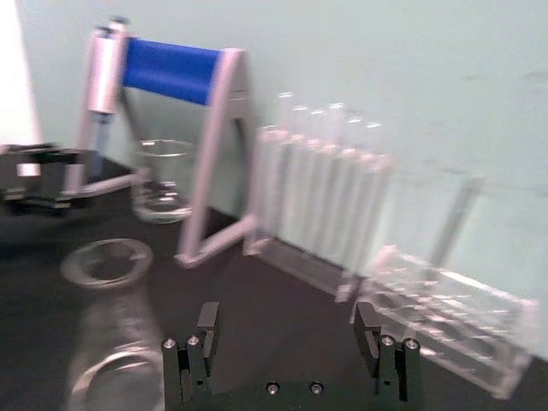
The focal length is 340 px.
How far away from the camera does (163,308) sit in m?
0.377

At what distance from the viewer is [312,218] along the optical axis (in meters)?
0.498

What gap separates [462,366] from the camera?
351mm

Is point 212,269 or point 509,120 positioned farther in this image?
point 212,269

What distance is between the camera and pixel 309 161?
0.471m

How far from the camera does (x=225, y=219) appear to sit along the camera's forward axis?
585 mm

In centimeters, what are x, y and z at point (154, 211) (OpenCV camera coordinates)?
(-18.8, 1.0, 54.0)

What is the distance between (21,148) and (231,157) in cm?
28.5

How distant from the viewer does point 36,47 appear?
851mm

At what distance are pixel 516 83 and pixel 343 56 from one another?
0.601ft

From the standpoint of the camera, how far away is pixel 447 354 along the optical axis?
0.364 m

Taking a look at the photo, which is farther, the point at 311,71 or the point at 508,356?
the point at 311,71

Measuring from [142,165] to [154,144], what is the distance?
0.077 meters

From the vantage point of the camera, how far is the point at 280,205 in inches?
20.56

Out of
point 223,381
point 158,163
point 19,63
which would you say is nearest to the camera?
point 223,381

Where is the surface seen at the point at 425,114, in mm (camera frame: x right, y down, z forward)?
(171, -102, 374)

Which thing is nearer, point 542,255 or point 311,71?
point 542,255

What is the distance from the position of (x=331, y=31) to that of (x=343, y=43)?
22 millimetres

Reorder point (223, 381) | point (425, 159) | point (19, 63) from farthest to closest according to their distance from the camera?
point (19, 63), point (425, 159), point (223, 381)

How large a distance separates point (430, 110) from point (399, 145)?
0.052 m

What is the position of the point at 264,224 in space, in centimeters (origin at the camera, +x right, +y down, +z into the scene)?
(-1.1, 2.8, 50.1)

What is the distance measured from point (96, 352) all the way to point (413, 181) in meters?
0.382

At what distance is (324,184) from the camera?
0.470 m
